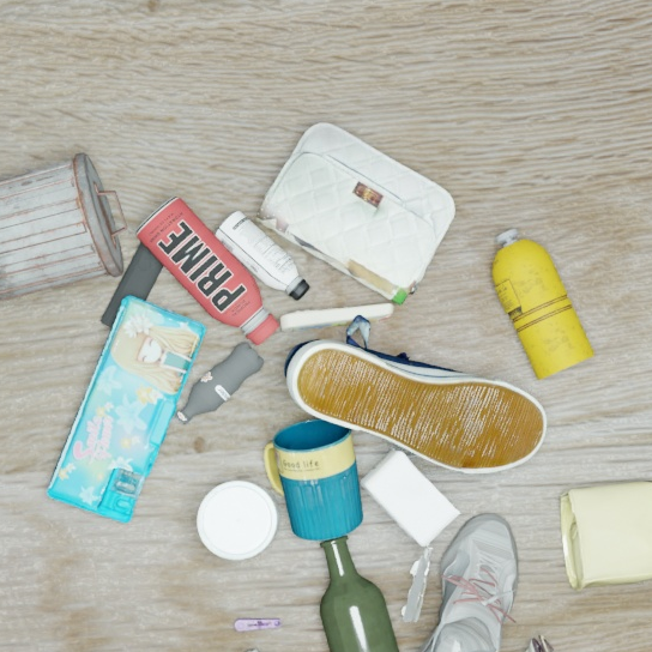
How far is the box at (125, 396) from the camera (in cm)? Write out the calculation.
Edges: (167, 310), (87, 510)
Physical size across the line of sight ≈ 22.9 cm
Size in pixels = √((167 − 87)² + (510 − 310)²) = 215 px
Focal length ≈ 1100 px
Depth = focal length × physical size / size in pixels = 1100 × 22.9 / 215 = 117.2 cm
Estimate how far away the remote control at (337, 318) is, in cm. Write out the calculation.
Edges: (279, 321), (393, 311)
Physical size across the line of sight ≈ 12.7 cm
Size in pixels = √((393 − 279)² + (321 − 311)²) = 114 px
Depth = focal length × physical size / size in pixels = 1100 × 12.7 / 114 = 122.5 cm
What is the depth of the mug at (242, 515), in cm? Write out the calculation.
Edges: (195, 520), (278, 520)
Physical size across the line of sight ≈ 8.6 cm
Size in pixels = 278 − 195 = 83 px
Depth = focal length × physical size / size in pixels = 1100 × 8.6 / 83 = 114.0 cm
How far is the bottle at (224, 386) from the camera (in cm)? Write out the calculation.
Edges: (178, 419), (256, 351)
Physical size across the line of sight ≈ 11.2 cm
Size in pixels = √((256 − 178)² + (419 − 351)²) = 103 px
Depth = focal length × physical size / size in pixels = 1100 × 11.2 / 103 = 119.6 cm
